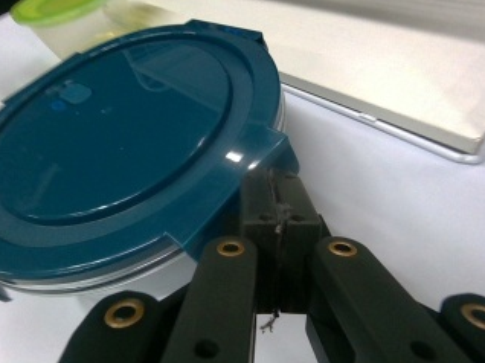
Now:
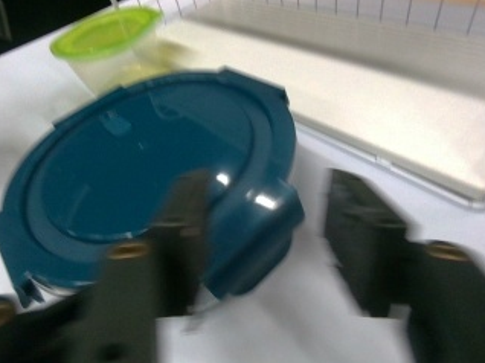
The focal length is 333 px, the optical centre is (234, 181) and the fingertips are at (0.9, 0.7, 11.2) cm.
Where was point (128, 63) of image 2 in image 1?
[100, 28]
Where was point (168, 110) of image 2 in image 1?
[134, 72]
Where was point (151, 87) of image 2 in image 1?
[111, 46]
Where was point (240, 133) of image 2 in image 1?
[215, 85]
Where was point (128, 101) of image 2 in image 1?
[89, 67]
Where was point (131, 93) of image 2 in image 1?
[91, 57]
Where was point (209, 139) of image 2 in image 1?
[182, 97]
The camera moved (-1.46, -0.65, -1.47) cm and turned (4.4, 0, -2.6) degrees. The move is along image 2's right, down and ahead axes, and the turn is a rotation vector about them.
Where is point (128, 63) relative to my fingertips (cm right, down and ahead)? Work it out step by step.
Same point in image 1: (100, 28)
Lens distortion: small, but the parallax is too slight for a reliable depth
Estimated depth ≈ 31.0 cm
Right of the camera = (x - centre x) * depth / focal length = (128 - 234) * 31.0 / 333 = -9.9 cm
Down from the camera = (y - centre y) * depth / focal length = (63 - 181) * 31.0 / 333 = -11.0 cm
From the fingertips = (right, down, depth) - fingertips = (-9.9, -11.0, 31.0) - (0.9, 0.7, 11.2) = (-10.8, -11.7, 19.8) cm
Would closing now pinch that exact spot? no
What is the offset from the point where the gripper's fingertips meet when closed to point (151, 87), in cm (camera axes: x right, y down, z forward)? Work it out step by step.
Same point in image 1: (111, 46)
Lens distortion: small
With the camera's turn undone = (111, 46) rotated by (-4.4, 0, 2.6) degrees = (120, 70)
Shift in x = 120 - 151 = -31 px
Pixels from centre = 120 - 234 = -114 px
Depth = (focal length * move right - pixels from centre * move ahead) / shift = (333 * (-1.46) - (-114) * (-1.47)) / (-31) = (-486.18 - 167.58) / (-31) = -653.76 / (-31) = 21.1 cm
Right of the camera = (x - centre x) * depth / focal length = (151 - 234) * 21.1 / 333 = -5.3 cm
Down from the camera = (y - centre y) * depth / focal length = (87 - 181) * 21.1 / 333 = -6.0 cm
From the fingertips = (right, down, depth) - fingertips = (-5.3, -6.0, 21.1) - (0.9, 0.7, 11.2) = (-6.2, -6.7, 9.9) cm
Would closing now pinch that exact spot? no
